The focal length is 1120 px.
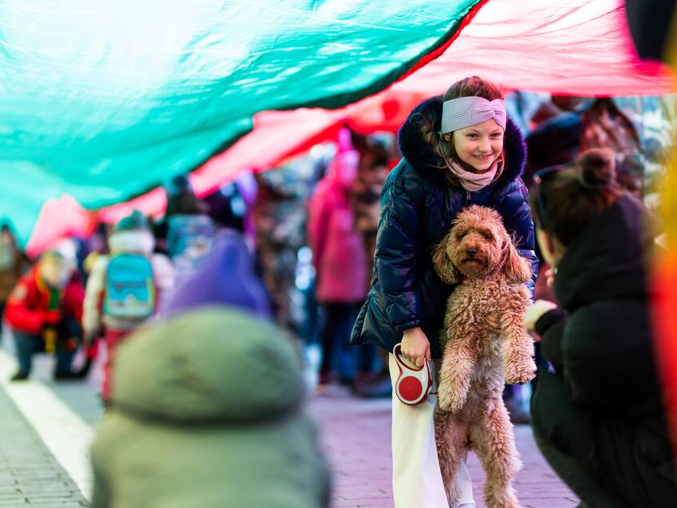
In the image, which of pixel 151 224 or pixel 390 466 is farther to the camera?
pixel 151 224

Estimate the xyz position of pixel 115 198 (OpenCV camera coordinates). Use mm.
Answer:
(-2237, -552, 11348)

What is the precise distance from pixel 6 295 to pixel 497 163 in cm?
1388

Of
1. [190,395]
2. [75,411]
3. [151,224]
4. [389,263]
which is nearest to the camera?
[190,395]

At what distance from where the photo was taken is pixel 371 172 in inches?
401

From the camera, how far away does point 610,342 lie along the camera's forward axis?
125 inches

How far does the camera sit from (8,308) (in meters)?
12.8

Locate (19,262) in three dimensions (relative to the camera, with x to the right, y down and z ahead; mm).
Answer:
(-4877, 134, 17366)

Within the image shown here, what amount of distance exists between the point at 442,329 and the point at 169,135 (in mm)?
3224

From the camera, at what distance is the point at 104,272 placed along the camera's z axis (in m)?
9.21

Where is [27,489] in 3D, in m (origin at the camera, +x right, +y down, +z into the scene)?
(-1.70, 1.29, 6.23)

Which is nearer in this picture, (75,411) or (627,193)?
(627,193)

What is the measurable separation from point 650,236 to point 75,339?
10519mm

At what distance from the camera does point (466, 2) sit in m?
5.32

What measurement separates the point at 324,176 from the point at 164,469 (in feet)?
35.5

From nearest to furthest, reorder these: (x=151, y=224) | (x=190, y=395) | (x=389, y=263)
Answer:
(x=190, y=395) → (x=389, y=263) → (x=151, y=224)

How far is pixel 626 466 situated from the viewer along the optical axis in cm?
340

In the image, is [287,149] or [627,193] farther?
[287,149]

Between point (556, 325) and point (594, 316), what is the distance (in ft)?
1.25

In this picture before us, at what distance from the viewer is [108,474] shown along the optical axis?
8.88ft

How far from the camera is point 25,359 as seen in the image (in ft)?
41.1

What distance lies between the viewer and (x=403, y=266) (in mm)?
4869

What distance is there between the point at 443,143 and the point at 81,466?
11.0 ft
